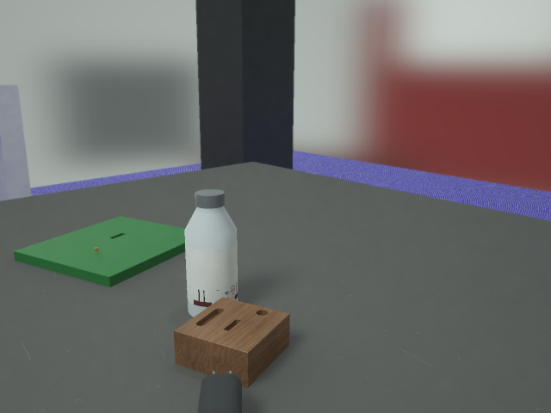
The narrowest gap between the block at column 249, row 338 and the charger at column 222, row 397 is 1.8 cm.
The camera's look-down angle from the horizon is 15 degrees.
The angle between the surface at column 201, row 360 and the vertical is 0 degrees.
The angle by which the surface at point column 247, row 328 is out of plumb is 90 degrees.
